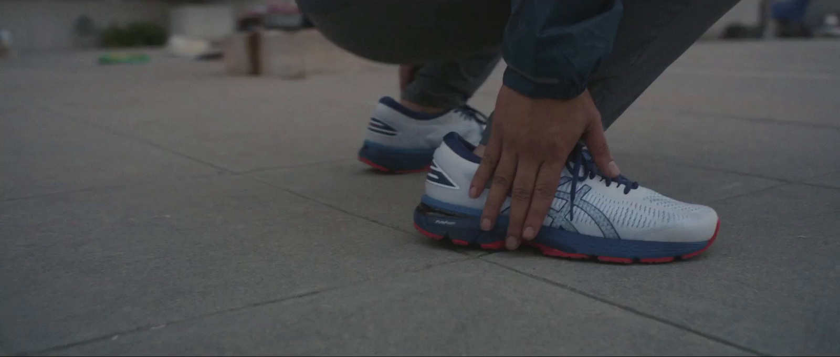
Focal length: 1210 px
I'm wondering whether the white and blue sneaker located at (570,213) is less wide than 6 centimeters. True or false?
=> False.
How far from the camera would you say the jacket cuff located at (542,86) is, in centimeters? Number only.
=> 110.9
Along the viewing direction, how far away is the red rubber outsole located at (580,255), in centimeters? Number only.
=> 119.0
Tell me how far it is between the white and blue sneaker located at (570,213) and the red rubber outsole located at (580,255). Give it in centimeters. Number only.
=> 4.2
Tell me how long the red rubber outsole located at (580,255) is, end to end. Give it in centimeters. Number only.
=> 28.8
